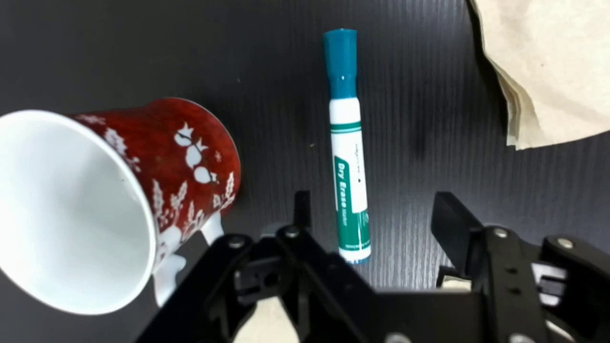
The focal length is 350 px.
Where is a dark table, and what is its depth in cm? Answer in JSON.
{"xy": [276, 62], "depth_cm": 20.9}
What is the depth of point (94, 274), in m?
0.183
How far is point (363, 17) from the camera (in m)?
0.192
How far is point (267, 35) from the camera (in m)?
0.206
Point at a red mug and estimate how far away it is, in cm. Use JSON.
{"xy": [190, 143], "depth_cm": 19.1}
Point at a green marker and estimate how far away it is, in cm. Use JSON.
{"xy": [350, 166], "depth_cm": 18.1}
